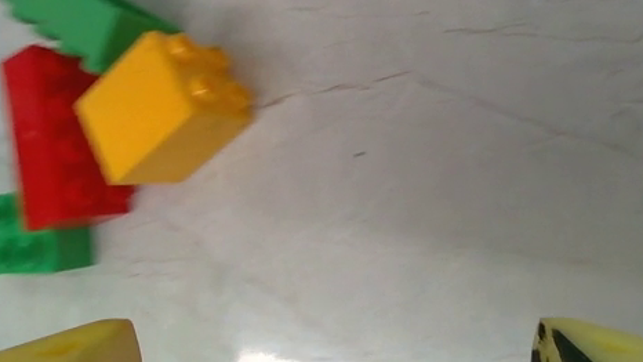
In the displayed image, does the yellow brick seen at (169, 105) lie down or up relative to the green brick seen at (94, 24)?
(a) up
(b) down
(b)
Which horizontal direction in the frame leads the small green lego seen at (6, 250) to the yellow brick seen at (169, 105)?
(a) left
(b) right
(b)
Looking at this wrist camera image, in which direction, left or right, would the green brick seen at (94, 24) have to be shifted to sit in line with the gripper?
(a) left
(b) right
(b)
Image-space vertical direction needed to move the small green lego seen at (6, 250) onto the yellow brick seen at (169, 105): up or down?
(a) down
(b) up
(b)
